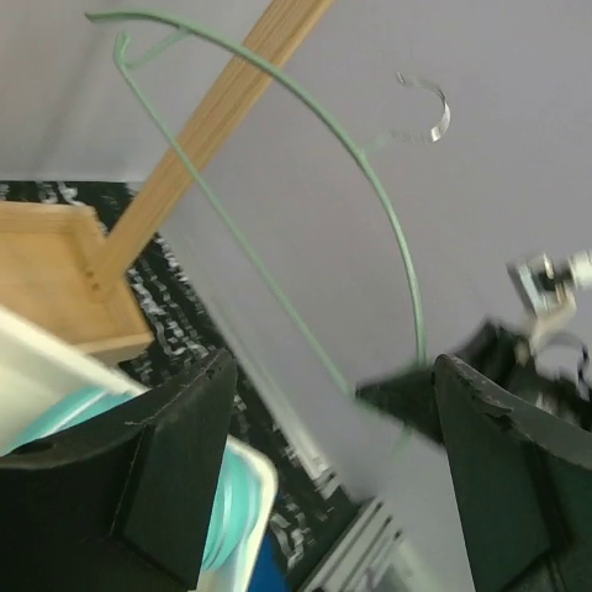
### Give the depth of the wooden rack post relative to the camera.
~453mm

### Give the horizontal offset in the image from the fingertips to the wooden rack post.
53mm left

